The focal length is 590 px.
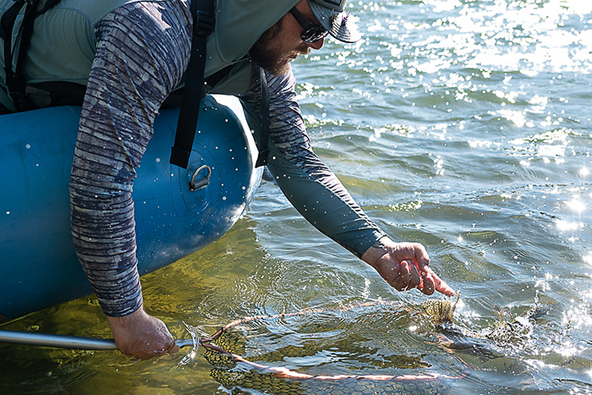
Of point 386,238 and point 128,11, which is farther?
point 386,238

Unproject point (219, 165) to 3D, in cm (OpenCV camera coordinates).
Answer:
(-37, -16, 288)

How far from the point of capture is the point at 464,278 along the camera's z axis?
3396mm

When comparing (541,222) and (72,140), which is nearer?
(72,140)

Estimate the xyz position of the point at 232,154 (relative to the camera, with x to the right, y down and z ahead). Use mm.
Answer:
(-315, -216, 2959)

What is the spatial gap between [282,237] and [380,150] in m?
1.77

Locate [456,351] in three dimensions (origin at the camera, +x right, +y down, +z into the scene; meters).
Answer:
(0.73, 0.70, 2.70)

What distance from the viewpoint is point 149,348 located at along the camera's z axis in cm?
219

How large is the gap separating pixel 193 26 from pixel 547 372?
2078mm

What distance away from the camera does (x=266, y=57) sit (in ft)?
8.06

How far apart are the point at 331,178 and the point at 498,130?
10.7ft

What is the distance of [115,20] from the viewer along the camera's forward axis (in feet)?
6.66

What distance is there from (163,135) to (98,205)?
717 millimetres

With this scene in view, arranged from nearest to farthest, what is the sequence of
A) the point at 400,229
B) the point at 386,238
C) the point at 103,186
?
the point at 103,186, the point at 386,238, the point at 400,229

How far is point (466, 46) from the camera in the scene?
8562mm

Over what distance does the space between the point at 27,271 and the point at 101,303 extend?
16.7 inches

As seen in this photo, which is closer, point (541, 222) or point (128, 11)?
point (128, 11)

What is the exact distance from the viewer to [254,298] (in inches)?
125

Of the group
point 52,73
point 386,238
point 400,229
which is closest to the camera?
point 52,73

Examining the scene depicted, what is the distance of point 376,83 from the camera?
23.7ft

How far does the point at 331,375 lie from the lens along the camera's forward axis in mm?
2506

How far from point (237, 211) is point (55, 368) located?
1142 mm

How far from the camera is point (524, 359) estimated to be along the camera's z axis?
266 centimetres
